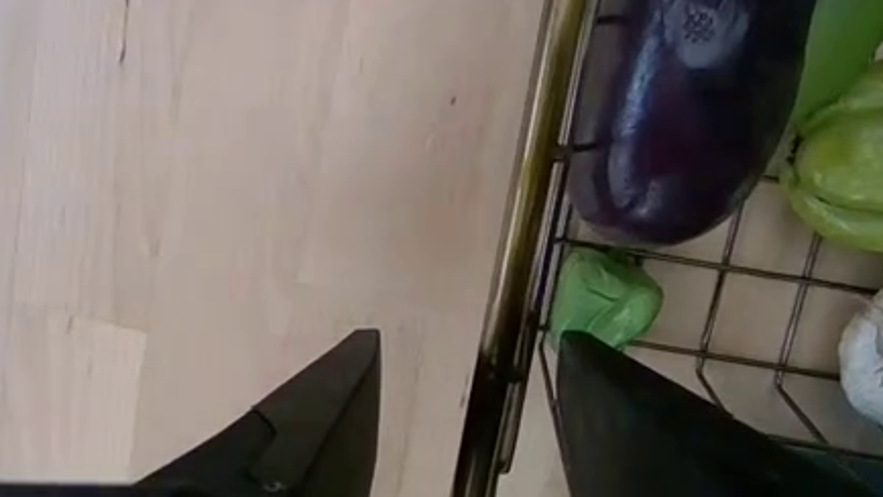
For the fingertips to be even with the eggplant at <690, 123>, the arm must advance 38 mm.
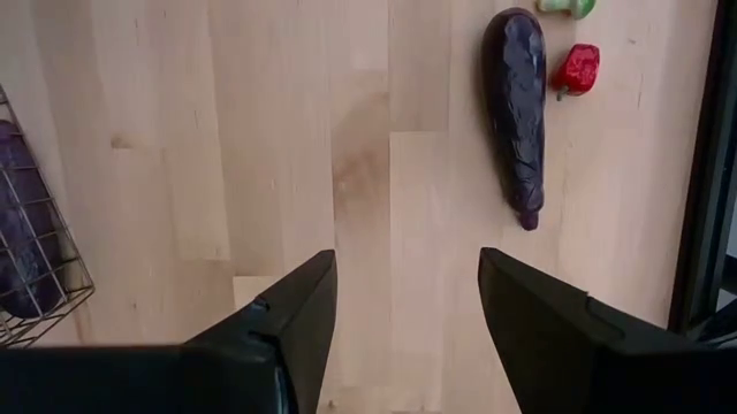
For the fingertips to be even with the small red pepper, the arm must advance 184 mm.
